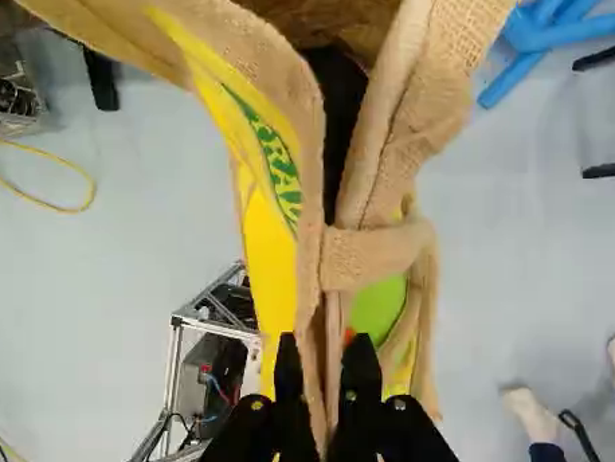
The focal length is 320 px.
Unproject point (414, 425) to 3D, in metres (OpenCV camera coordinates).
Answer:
(0.038, 0.069, 0.105)

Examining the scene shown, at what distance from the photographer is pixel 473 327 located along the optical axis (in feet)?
3.91

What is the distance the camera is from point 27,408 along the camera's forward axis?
4.742 ft

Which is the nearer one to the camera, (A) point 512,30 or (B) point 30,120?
(A) point 512,30

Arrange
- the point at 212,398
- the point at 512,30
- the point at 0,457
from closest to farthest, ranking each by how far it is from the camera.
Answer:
the point at 212,398 → the point at 512,30 → the point at 0,457

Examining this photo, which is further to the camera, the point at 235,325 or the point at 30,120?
the point at 30,120

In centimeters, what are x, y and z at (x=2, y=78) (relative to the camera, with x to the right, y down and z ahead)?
(-90.3, -44.7, 102.5)

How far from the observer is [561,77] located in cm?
105.7

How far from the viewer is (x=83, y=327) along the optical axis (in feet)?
4.43

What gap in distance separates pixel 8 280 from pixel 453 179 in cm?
180.0

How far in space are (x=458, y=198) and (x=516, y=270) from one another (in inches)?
14.24

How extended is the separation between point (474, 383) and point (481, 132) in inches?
38.56

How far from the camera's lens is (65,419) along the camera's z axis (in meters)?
1.43

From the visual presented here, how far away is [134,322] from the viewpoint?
132.5cm

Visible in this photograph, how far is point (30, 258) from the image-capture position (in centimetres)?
132.3

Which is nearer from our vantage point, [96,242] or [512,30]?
[512,30]

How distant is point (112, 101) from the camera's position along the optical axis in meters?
1.16

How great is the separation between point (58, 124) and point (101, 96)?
0.22 meters

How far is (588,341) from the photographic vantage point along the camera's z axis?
1.16 meters

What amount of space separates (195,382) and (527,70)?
4.298 ft

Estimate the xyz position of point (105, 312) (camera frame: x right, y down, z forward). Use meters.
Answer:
(-0.832, 0.339, 1.330)

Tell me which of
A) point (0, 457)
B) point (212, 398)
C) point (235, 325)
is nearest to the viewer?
point (235, 325)

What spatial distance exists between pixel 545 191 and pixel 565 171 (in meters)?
0.09
